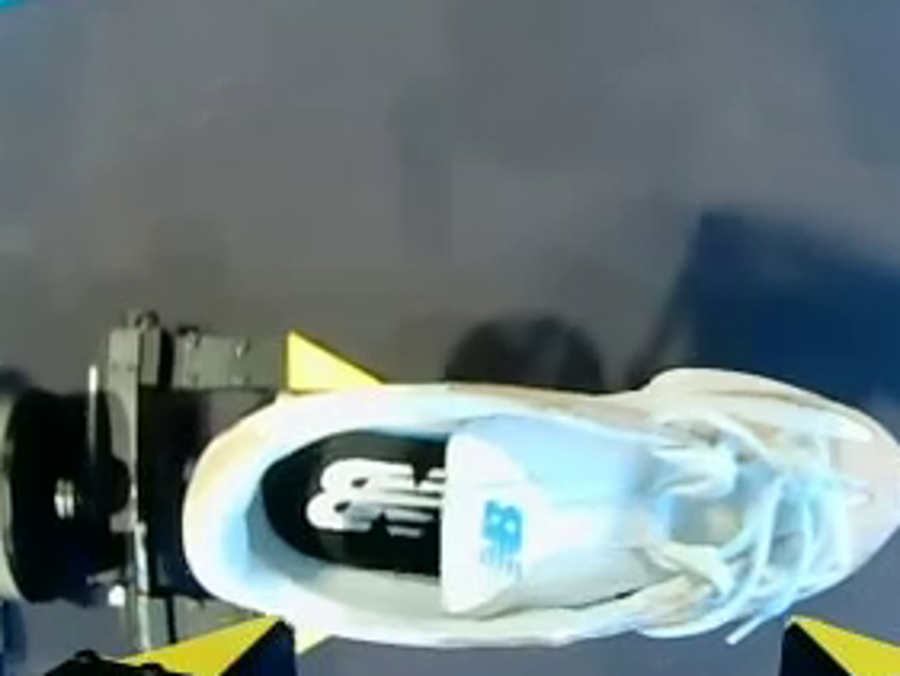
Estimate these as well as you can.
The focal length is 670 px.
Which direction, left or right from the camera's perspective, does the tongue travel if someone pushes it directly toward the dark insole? left
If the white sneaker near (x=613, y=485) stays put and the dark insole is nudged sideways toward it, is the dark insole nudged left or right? right
